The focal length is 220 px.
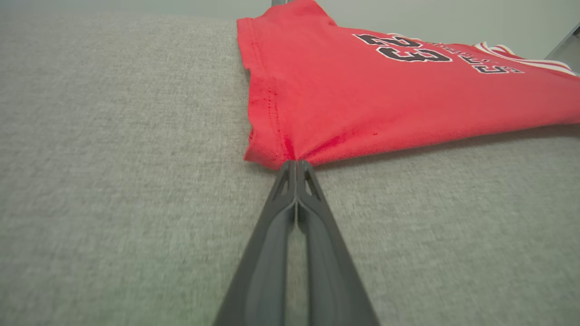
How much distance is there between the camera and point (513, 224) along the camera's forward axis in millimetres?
112

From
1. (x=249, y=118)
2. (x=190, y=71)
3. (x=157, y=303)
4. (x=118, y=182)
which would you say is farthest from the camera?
(x=190, y=71)

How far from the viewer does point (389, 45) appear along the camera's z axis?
8.51 inches

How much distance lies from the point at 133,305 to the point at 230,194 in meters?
0.05

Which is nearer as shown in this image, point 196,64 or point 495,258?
point 495,258

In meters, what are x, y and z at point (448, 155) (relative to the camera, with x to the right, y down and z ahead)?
(0.101, 0.000, 0.137)

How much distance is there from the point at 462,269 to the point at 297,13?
0.866 feet

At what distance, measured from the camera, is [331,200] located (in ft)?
0.35

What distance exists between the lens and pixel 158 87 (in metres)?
0.14

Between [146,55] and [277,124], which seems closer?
[277,124]

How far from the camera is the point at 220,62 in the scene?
6.64 inches

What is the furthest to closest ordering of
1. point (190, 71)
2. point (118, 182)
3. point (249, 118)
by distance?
1. point (190, 71)
2. point (249, 118)
3. point (118, 182)

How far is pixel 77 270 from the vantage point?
7.6 cm

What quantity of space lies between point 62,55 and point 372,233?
0.789ft

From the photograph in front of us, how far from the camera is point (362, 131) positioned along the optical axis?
0.434ft

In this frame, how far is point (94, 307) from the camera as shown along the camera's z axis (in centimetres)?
7.1

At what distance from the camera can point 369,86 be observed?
0.16m

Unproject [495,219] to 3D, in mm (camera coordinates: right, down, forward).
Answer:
(109, 34, 112)

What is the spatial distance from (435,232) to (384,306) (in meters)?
0.04

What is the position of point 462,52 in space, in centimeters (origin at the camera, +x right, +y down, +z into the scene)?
(19.9, -11.9, 24.5)

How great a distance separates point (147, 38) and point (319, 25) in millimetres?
160

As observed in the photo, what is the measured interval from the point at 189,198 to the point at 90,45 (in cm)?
16.8
